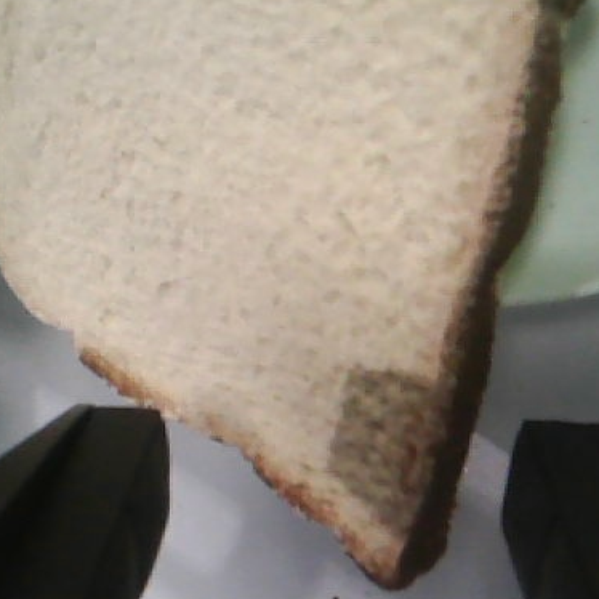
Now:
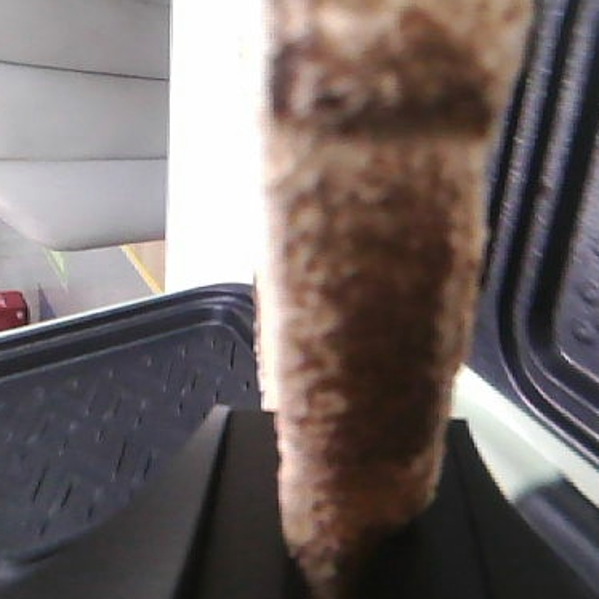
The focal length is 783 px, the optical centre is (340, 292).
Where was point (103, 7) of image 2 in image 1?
out of view
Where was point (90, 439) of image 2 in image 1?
out of view
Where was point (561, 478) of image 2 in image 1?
out of view
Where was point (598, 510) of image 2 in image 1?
out of view
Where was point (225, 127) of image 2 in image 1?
out of view
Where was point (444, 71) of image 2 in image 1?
moved
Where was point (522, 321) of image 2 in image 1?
out of view
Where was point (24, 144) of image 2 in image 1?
out of view
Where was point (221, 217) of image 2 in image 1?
out of view
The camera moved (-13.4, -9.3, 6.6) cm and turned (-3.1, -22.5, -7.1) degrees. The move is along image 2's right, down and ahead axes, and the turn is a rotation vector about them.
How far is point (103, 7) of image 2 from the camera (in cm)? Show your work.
Match in image 1: out of view, so can't triangulate
Estimated depth ≈ 107.6 cm
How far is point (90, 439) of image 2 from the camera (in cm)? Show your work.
Match in image 1: out of view, so can't triangulate
Estimated depth ≈ 26.0 cm
